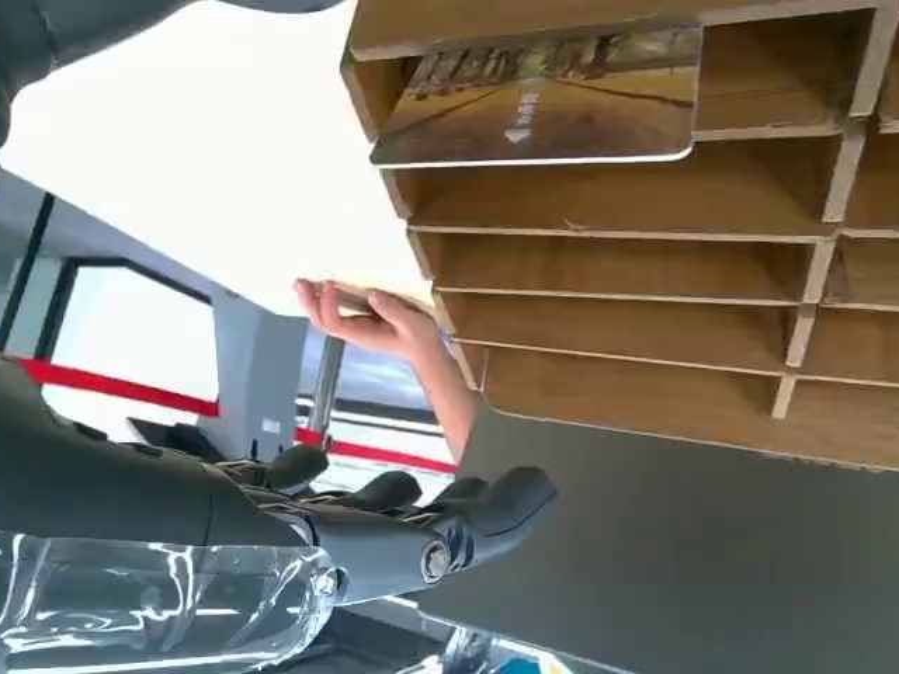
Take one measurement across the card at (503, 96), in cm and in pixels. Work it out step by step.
Physical size ≈ 5.4 cm
Endpoints: (398, 99), (696, 91)
Size in the image = √((696 − 398)² + (99 − 91)²) = 298 px
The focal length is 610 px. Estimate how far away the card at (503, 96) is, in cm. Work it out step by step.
Depth = focal length × physical size / size in the image = 610 × 5.4 / 298 = 11.1 cm
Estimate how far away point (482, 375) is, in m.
0.226
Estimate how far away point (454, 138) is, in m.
0.108
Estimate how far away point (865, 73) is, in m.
0.107
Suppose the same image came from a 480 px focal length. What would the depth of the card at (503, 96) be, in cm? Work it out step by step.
Depth = focal length × physical size / size in the image = 480 × 5.4 / 298 = 8.7 cm
